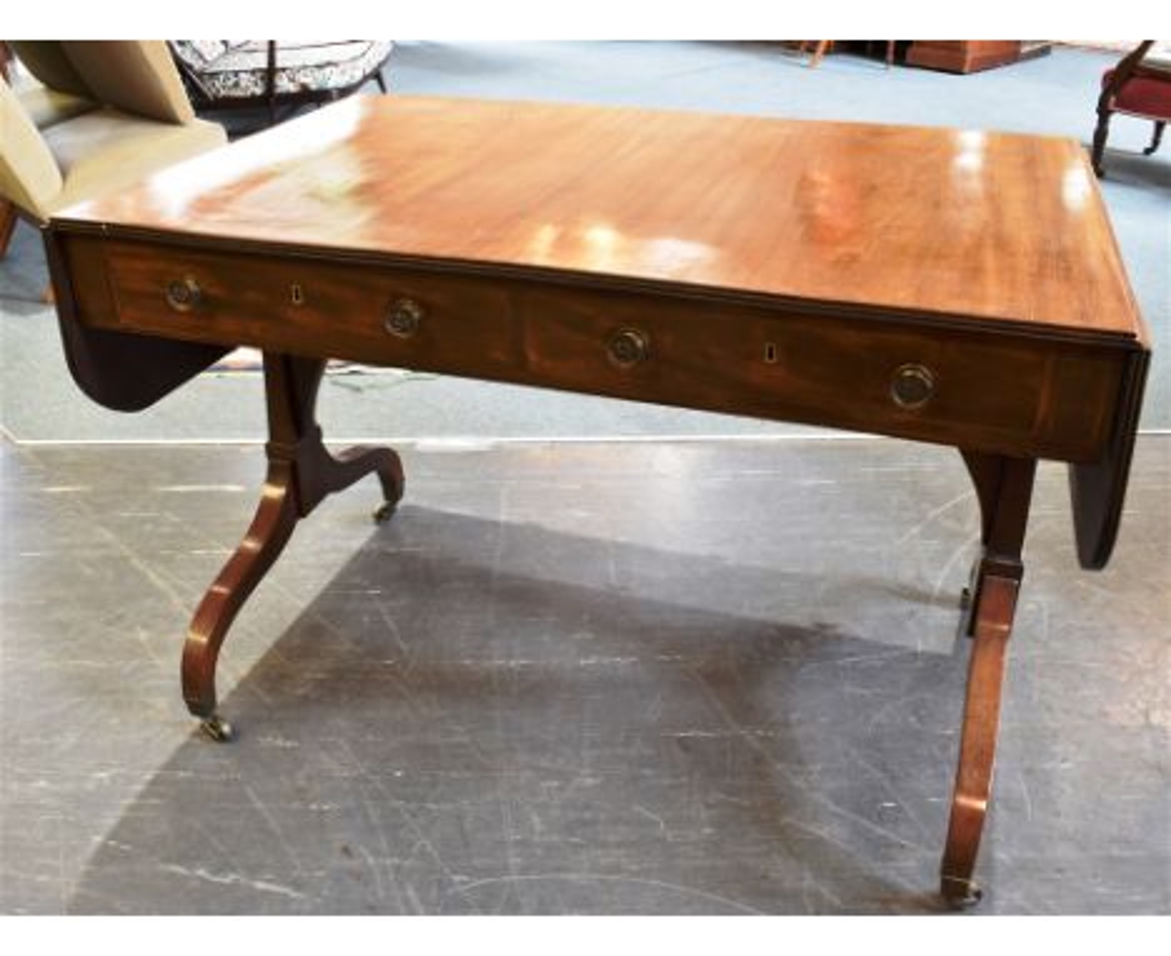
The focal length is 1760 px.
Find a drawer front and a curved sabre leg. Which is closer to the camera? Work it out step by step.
Drawer front: at (641, 349), depth ≈ 157.3 cm
Curved sabre leg: at (984, 659), depth ≈ 176.5 cm
Depths: 157.3 < 176.5
Closer: drawer front
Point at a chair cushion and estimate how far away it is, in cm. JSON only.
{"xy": [291, 66], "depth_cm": 380.1}
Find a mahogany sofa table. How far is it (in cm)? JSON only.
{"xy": [639, 309], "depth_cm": 156.1}
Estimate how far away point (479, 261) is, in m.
1.58
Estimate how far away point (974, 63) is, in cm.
525.6
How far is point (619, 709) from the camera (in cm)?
196.8
